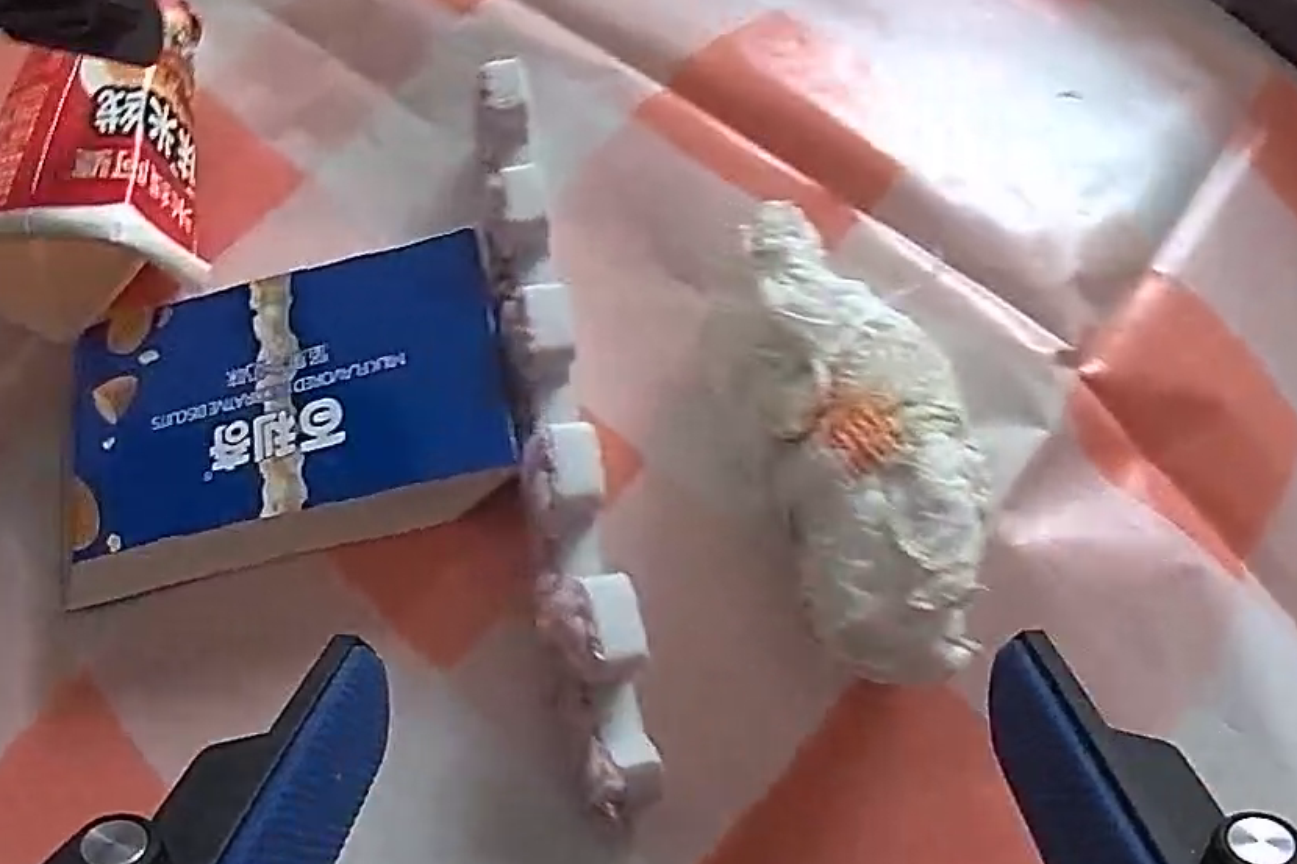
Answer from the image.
- Drawing a vertical line through the crumpled white rag, how many of the red cup and the crumpled white rag lie strictly to its left in the picture: one or none?
- one
- The arm sets a ruler down so it separates the crumpled white rag from the red cup. Which side of the ruler is the crumpled white rag on in the image, left or right?
- right
